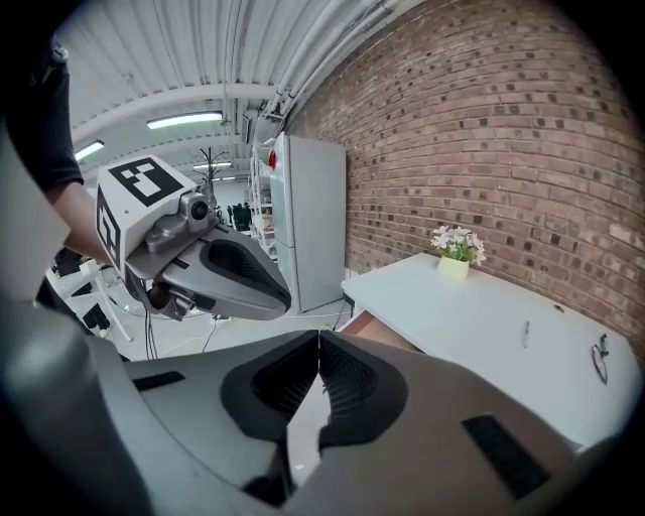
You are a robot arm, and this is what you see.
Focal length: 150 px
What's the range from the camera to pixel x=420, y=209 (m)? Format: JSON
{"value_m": 0.815}
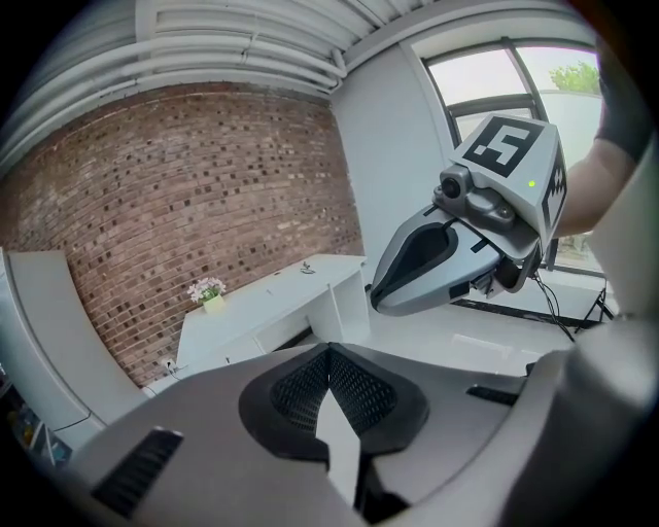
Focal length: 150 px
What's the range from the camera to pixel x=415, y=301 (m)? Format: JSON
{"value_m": 0.108}
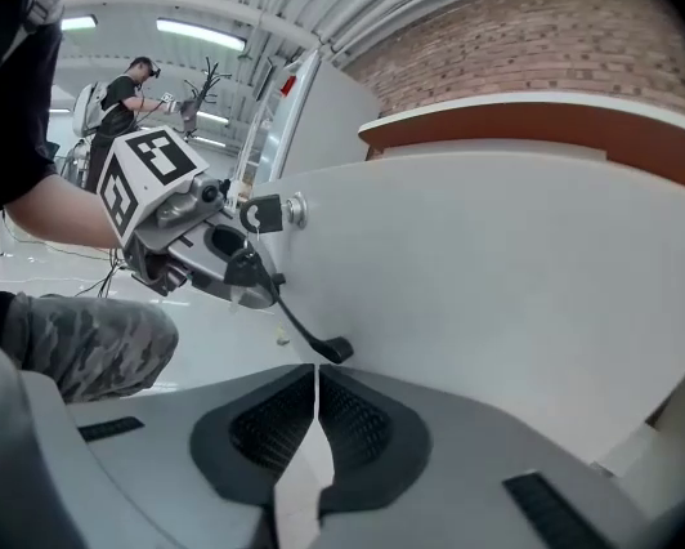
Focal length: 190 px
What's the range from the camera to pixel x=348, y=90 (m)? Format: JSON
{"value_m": 0.943}
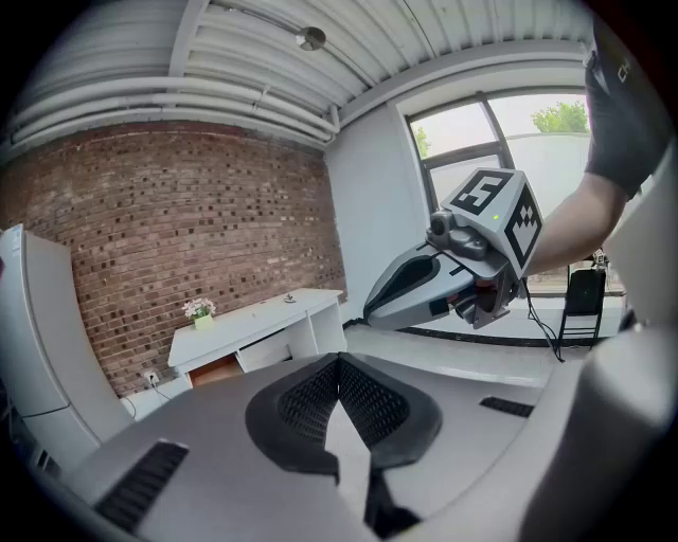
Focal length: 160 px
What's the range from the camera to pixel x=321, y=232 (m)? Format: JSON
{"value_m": 2.025}
